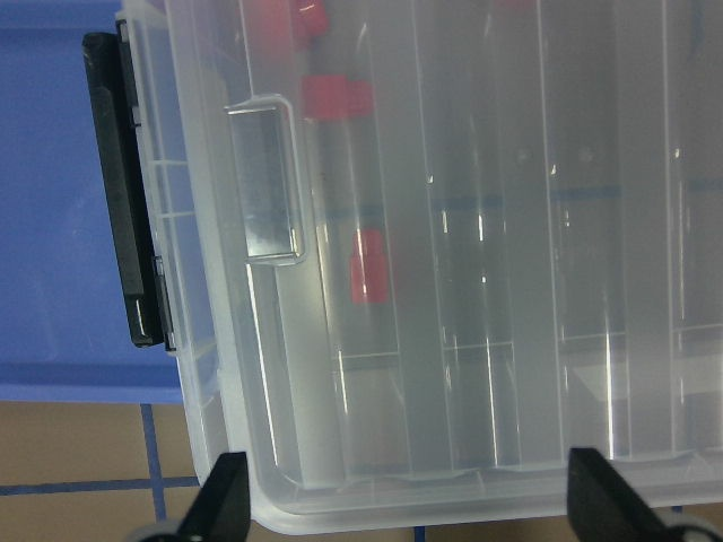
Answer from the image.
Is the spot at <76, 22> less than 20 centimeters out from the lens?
No
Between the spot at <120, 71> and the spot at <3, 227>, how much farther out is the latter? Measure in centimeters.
Roughly 16.2 centimeters
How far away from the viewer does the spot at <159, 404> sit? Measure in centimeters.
Roughly 47.0 centimeters
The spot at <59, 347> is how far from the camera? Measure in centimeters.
Roughly 46.2 centimeters
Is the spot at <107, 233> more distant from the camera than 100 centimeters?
No
